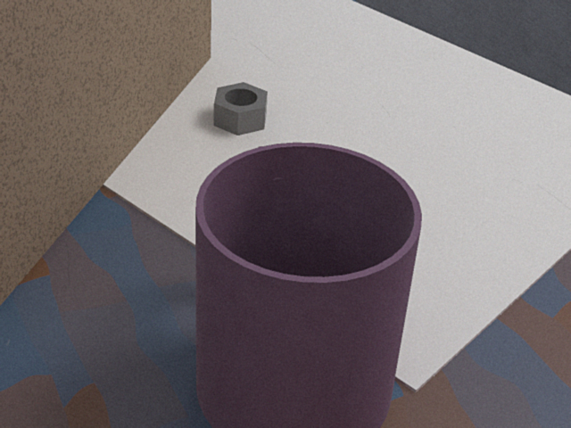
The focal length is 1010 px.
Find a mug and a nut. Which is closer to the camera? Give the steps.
Mug: at (297, 323), depth ≈ 38.2 cm
Nut: at (240, 108), depth ≈ 62.2 cm
Comparison: 38.2 < 62.2
Closer: mug
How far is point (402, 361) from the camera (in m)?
0.485
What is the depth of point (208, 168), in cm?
60.1
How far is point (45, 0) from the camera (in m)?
0.470
